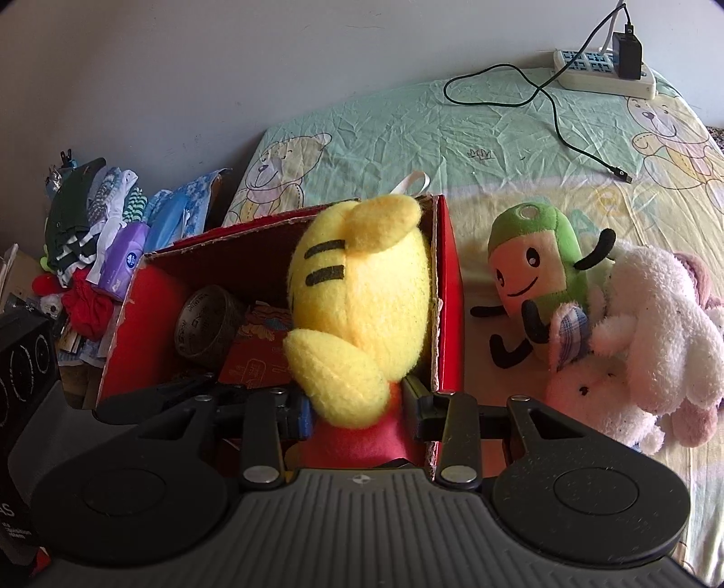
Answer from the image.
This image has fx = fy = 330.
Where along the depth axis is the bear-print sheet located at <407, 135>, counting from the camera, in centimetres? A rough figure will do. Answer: 43 centimetres
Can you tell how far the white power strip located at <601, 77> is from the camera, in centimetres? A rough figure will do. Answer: 32 centimetres
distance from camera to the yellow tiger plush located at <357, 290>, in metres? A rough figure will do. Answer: 0.11 metres
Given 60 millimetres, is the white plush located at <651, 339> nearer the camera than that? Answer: no
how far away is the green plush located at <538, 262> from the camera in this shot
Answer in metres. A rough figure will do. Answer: 0.21 metres
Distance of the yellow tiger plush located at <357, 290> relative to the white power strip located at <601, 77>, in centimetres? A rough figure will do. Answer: 51 centimetres
